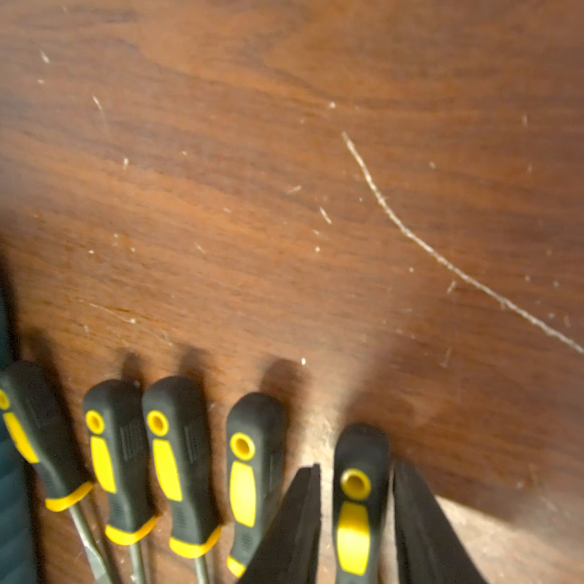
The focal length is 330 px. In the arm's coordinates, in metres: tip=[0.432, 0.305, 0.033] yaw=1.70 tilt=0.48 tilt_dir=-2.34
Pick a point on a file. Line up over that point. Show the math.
File: pixel (353, 533)
Going straight down, the gripper lands at: (356, 490)
Gap right in the image ~ 0.000 m
Gap up in the image ~ -0.011 m
Image right, in the arm's axes = (cos(yaw), sin(yaw)) = (cos(1.70), sin(1.70)) = (-0.129, 0.992)
Image up, in the arm's axes = (-sin(yaw), cos(yaw)) = (-0.992, -0.129)
Move = gap right * image right + gap up * image up = 0.000 * (-0.129, 0.992) + (-0.011) * (-0.992, -0.129) = (0.011, 0.001) m
Target = tip + move = (0.432, 0.305) + (0.011, 0.001) = (0.443, 0.306) m
Length of the move = sqrt(0.011**2 + 0.001**2) = 0.011 m
Already lined up (within 0.02 m)? 0.011 < 0.02, so yes
